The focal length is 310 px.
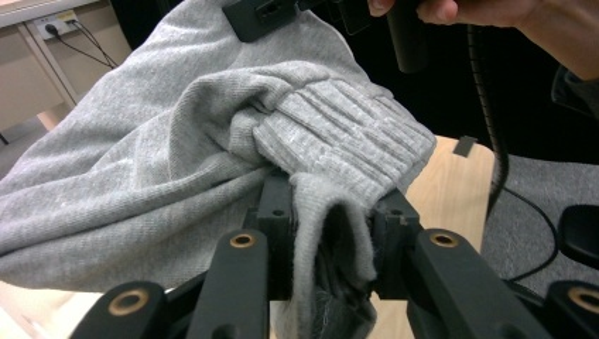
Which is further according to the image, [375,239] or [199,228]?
[199,228]

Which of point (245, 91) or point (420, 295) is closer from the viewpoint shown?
point (420, 295)

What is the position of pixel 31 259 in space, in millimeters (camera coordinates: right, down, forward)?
(-90, 30, 102)

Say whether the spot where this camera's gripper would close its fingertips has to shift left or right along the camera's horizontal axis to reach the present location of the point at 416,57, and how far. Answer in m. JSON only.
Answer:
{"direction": "right", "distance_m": 0.079}

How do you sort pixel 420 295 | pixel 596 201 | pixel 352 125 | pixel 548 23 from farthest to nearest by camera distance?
1. pixel 596 201
2. pixel 548 23
3. pixel 352 125
4. pixel 420 295

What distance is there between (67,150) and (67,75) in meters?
1.768

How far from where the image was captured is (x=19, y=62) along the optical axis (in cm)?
135.4

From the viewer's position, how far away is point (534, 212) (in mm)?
1150

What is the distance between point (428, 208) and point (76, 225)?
0.370 meters

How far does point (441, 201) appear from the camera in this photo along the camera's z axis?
39.0 centimetres

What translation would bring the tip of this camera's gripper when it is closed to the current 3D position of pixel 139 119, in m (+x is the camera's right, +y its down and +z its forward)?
(-0.096, -0.035, 0.051)

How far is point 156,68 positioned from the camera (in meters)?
0.173

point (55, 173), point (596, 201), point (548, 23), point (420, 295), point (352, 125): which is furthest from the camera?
point (596, 201)

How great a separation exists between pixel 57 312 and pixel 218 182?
322 millimetres

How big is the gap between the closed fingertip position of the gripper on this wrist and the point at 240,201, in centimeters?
3.2

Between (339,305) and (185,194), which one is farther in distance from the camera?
(185,194)

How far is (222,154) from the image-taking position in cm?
11.3

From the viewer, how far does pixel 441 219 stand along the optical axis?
0.369 m

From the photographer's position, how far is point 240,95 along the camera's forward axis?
105mm

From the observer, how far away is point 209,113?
11.0 cm

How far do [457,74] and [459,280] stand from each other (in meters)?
1.221

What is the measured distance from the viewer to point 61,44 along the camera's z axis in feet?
4.742

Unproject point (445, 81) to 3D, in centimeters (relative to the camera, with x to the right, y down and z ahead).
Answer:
(53.8, -32.7, 112.5)

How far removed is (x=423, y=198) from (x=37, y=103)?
5.949 feet

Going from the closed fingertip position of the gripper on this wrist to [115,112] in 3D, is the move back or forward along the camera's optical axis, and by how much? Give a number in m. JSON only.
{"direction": "forward", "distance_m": 0.051}

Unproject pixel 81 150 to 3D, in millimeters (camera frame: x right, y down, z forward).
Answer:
(-115, -10, 160)

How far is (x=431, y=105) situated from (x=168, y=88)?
3.944 ft
